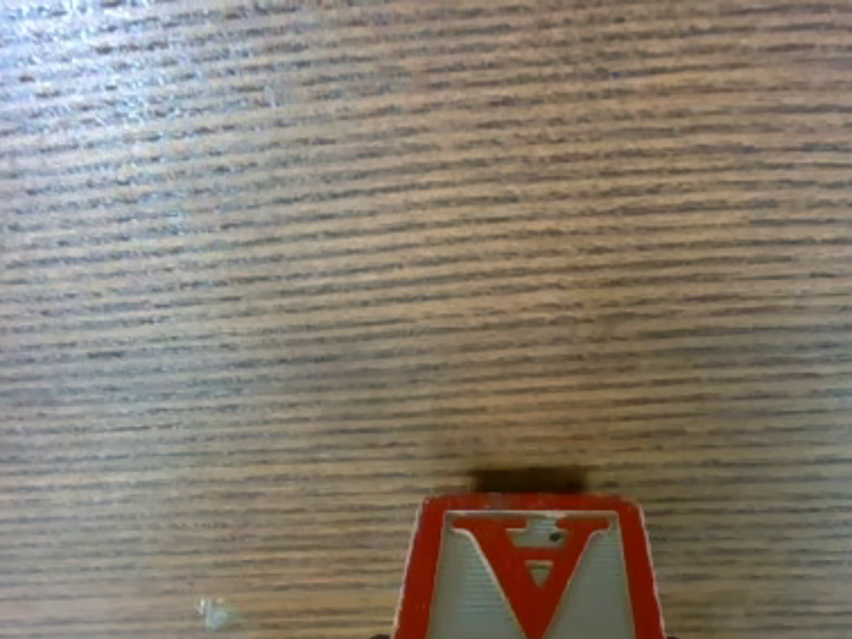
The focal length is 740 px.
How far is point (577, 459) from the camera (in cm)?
10.7
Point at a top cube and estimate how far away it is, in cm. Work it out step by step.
Position in the image: (529, 590)
Endpoints: (403, 589), (654, 589)
Span in the image = 654 - 403 = 251 px
True span ~ 2.9 cm
Distance from the camera = focal length * true span / span in the image = 740 * 2.9 / 251 = 8.5 cm
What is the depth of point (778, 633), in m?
0.124
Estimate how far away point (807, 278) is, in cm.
9.3
